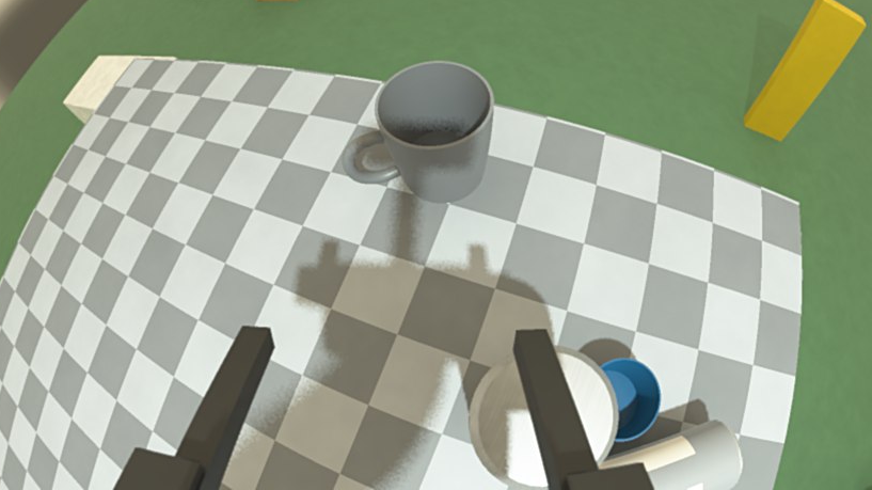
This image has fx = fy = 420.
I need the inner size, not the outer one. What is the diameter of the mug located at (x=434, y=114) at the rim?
~3.1 inches

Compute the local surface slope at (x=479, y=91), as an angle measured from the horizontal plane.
~88 degrees

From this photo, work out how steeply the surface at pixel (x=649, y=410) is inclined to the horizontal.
~84 degrees

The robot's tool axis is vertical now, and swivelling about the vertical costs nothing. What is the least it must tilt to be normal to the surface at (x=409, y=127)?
~84 degrees

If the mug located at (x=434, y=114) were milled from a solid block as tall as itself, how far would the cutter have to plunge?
~3.0 inches

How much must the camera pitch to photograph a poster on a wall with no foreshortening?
~67 degrees

